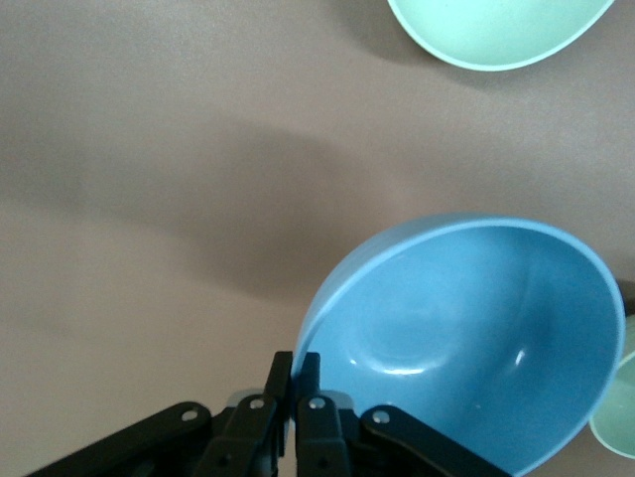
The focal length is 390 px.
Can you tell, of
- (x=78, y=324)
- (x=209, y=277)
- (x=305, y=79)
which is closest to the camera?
(x=305, y=79)

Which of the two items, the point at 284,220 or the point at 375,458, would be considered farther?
the point at 284,220

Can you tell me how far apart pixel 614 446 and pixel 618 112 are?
259 millimetres

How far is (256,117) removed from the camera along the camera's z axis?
0.280m

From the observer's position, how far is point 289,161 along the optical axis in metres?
0.291

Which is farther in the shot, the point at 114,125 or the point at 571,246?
the point at 114,125

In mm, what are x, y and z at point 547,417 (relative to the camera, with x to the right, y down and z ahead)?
(101, 78, 170)

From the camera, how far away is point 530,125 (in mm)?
276

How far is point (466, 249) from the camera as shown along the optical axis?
17.4 centimetres

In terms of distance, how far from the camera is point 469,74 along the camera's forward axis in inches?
10.43

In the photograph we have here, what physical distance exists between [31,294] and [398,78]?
1.182ft

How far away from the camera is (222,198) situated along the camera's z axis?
0.303 meters

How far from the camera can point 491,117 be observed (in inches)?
10.82

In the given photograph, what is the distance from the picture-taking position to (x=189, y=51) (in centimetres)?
26.5

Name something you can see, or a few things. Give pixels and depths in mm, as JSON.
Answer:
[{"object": "blue bowl", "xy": [467, 339], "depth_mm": 196}]

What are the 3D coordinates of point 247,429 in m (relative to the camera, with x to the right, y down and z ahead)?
(-0.019, 0.050, 0.102)

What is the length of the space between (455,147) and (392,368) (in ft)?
0.560

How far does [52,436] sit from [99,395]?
0.286ft
